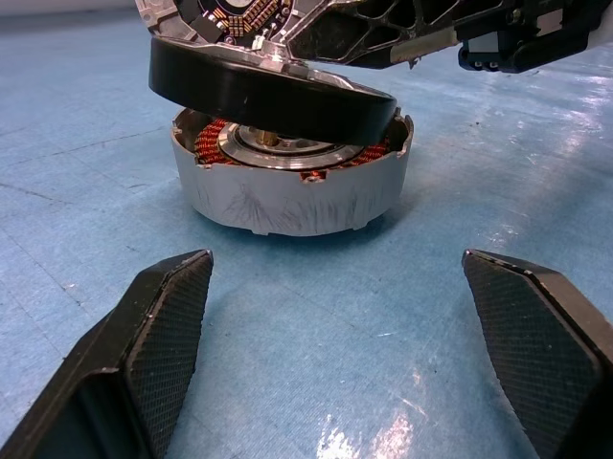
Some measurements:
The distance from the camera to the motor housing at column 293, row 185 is 12 centimeters.
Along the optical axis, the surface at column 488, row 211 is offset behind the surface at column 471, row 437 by 8 centimeters.
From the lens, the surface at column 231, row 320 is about 11 centimeters away.
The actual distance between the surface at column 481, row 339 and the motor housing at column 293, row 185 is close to 7 centimeters.
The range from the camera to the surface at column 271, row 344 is 11 centimeters.
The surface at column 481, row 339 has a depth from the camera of 11 centimeters.
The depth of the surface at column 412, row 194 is 17 centimeters.
